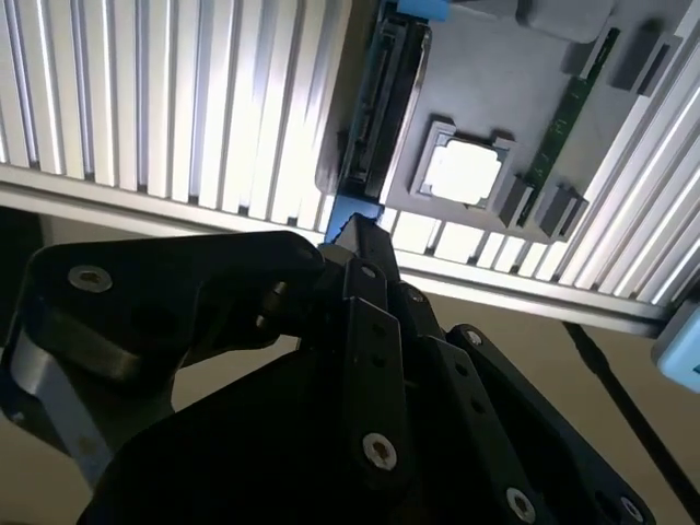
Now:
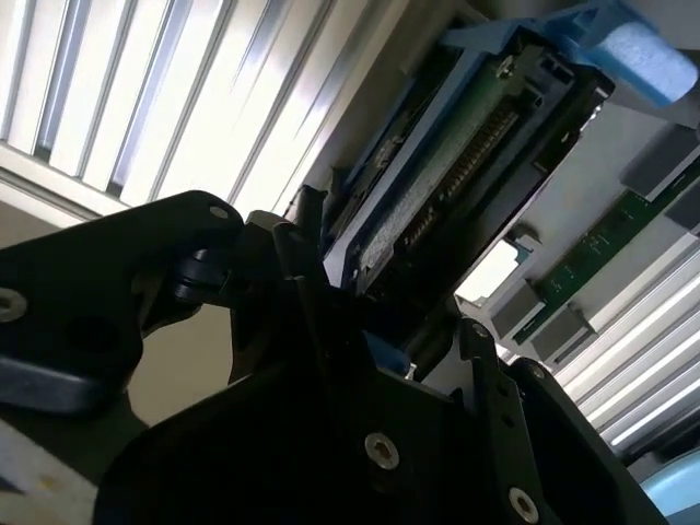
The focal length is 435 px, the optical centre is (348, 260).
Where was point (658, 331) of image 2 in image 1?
[653, 187]
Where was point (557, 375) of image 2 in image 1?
[577, 251]
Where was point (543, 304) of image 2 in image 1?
[531, 189]
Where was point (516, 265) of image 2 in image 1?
[500, 164]
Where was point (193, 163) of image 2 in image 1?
[241, 163]
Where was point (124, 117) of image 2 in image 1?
[187, 146]
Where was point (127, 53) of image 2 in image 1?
[177, 101]
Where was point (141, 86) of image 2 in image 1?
[192, 121]
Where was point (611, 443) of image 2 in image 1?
[653, 300]
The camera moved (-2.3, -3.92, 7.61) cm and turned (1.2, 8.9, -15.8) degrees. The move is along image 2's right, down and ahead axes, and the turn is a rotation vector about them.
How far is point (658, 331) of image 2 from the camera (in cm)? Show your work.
In image 1: (653, 187)
Lens distortion: small
Without the rotation = (653, 187) rotated by (-1.2, -8.9, 15.8) degrees = (568, 272)
Disparity in x = 568 - 658 = -90 px
Pixels from centre = 568 - 348 = 220 px
Depth = (focal length * move right - pixels from centre * move ahead) / disparity = (435 * (-2.3) - 220 * 7.61) / (-90) = (-1000.5 - 1674.2) / (-90) = -2674.7 / (-90) = 29.7 cm
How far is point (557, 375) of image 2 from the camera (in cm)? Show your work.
In image 1: (577, 251)
Lens distortion: small
Without the rotation = (577, 251) rotated by (-1.2, -8.9, 15.8) degrees = (491, 310)
Disparity in x = 491 - 557 = -66 px
Pixels from centre = 491 - 348 = 143 px
Depth = (focal length * move right - pixels from centre * move ahead) / disparity = (435 * (-2.3) - 143 * 7.61) / (-66) = (-1000.5 - 1088.23) / (-66) = -2088.73 / (-66) = 31.6 cm
